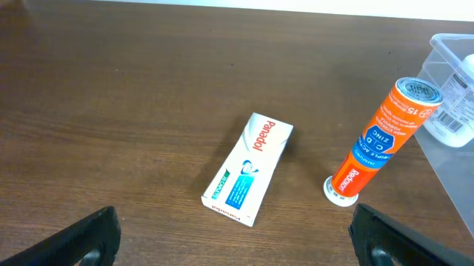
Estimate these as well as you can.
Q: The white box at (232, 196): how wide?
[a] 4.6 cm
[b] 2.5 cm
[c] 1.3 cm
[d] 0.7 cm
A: [a]
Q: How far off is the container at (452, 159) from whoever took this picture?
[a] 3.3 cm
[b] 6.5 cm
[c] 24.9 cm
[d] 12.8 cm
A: [c]
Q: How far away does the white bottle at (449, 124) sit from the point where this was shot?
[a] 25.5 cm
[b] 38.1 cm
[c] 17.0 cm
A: [a]
